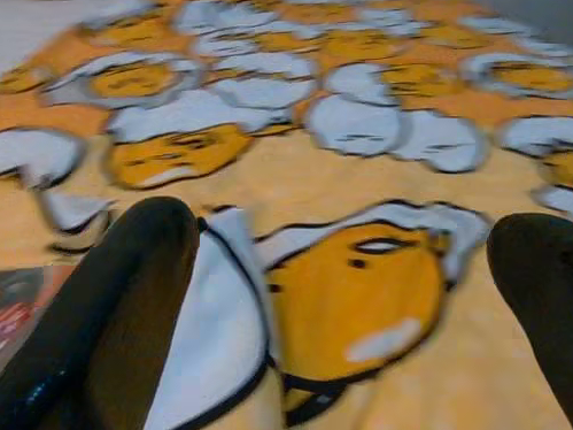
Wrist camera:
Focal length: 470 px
> Relative to the camera, is the surface at (461,75) nearer than the surface at (49,136)?
Nope
> Give the depth of the surface at (493,133) relative to the camera. Answer in a sentence.
In camera coordinates, the surface at (493,133) has a depth of 460 mm.
> For this image, determine the depth of the surface at (101,330). Answer in a sentence.
In camera coordinates, the surface at (101,330) has a depth of 62 mm.
> Say the depth of the surface at (196,425). Answer in a sentence.
Seen from the camera, the surface at (196,425) lies at a depth of 172 mm.
> What's the z-distance of the surface at (17,305) from the camera? Answer in a sentence.
The z-distance from the camera to the surface at (17,305) is 258 mm.
> Looking at this photo, what's the depth of the surface at (299,178)? Answer in a sentence.
The surface at (299,178) lies at roughly 397 mm from the camera.
> How far would I have to move to get from the surface at (196,425) to the surface at (49,136) in a straight line? Answer in a sentence.
Measured in 3D, the distance from the surface at (196,425) to the surface at (49,136) is 379 mm.
> Give me the direct distance from the surface at (493,133) to the surface at (101,330). Answer in a sentence.
From the surface at (493,133) to the surface at (101,330) it is 472 mm.
